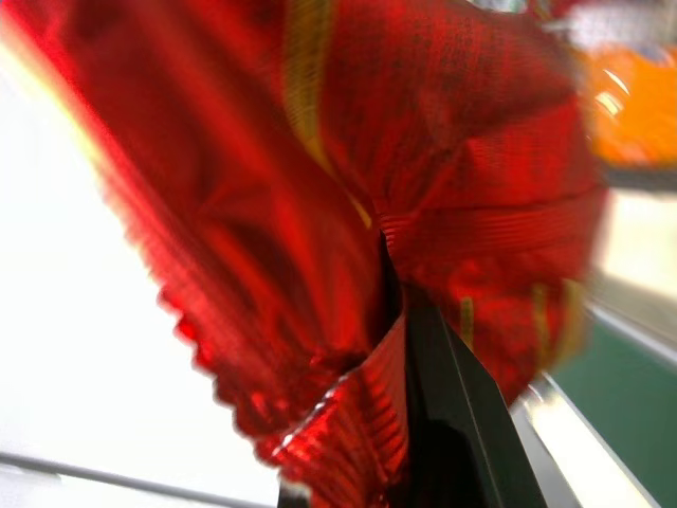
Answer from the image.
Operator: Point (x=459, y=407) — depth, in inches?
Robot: Maybe 2.5 inches.
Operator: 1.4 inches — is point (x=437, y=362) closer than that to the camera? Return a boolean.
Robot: false
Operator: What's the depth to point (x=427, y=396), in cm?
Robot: Point (x=427, y=396) sits about 6.4 centimeters away.
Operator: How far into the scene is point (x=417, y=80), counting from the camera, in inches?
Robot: I'd say 3.0 inches.
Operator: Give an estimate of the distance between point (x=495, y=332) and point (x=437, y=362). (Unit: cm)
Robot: Looks like 4.7 centimeters.
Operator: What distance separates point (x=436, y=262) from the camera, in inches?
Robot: Roughly 3.9 inches from the viewpoint.
